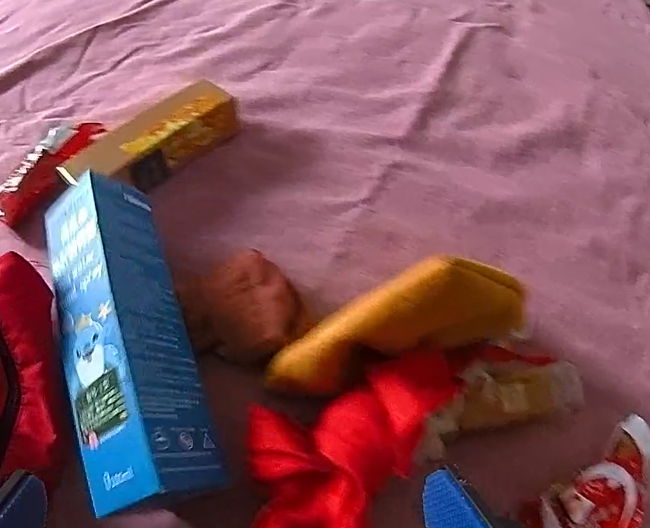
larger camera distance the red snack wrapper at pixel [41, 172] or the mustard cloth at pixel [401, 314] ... red snack wrapper
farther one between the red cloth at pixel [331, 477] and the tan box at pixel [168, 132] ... tan box
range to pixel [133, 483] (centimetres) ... 14.7
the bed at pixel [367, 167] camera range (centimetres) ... 32.8
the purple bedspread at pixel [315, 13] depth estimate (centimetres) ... 44.4
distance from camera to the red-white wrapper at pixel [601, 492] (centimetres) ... 20.3
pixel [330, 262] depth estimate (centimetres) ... 28.5
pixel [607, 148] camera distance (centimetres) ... 38.7
